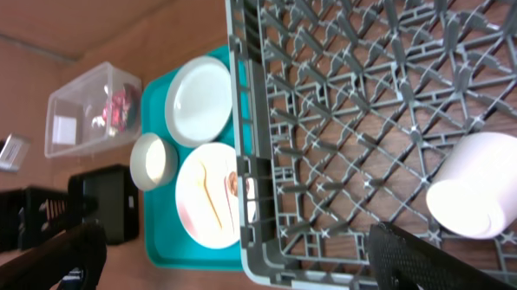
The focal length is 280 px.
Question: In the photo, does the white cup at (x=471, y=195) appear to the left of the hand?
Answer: no

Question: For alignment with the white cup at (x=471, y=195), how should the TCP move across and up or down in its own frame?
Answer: 19.1 cm to the right and 7.0 cm down

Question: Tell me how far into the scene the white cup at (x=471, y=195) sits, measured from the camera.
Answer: approx. 22.8 cm

